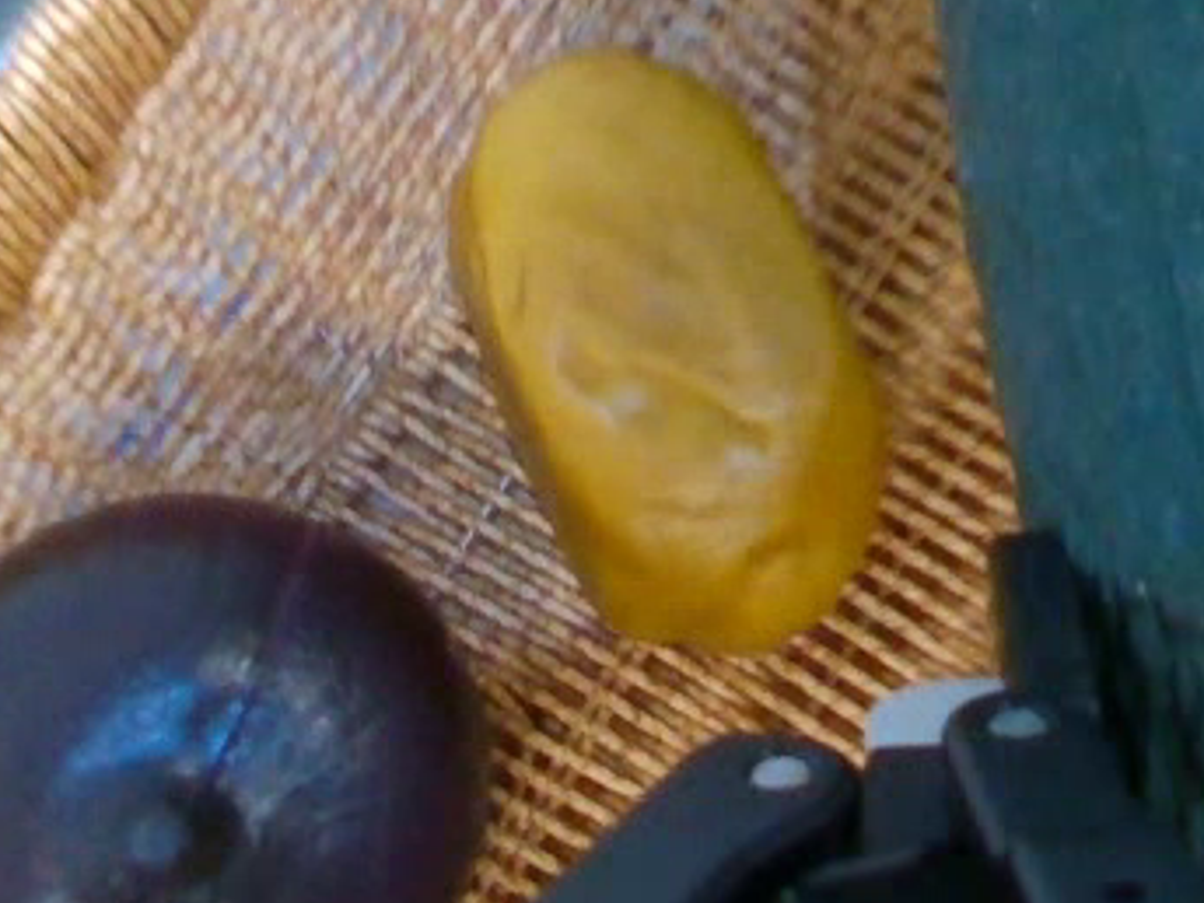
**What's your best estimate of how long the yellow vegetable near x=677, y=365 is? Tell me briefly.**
The overall length of the yellow vegetable near x=677, y=365 works out to 0.088 m.

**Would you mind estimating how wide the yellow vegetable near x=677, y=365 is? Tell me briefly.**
The span of the yellow vegetable near x=677, y=365 from edge to edge is 0.048 m.

